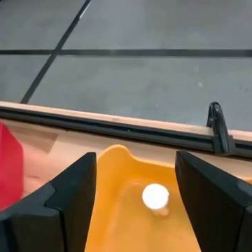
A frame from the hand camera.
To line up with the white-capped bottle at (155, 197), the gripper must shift right.
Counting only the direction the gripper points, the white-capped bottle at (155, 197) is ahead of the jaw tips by 98 millimetres.
